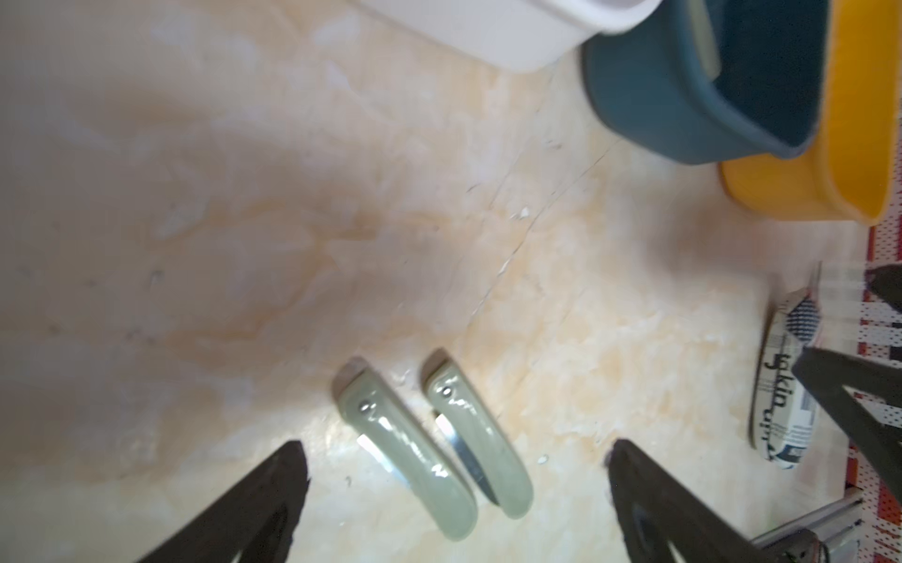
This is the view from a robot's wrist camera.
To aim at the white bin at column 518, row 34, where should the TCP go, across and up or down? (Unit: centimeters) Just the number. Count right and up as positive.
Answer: 2.7, 11.4
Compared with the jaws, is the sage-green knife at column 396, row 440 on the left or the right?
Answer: left
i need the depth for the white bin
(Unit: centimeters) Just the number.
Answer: 13.4
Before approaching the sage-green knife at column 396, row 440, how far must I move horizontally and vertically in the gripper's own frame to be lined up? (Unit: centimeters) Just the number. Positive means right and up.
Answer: -2.7, -4.0
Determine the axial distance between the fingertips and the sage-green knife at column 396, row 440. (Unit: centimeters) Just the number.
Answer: 3.5
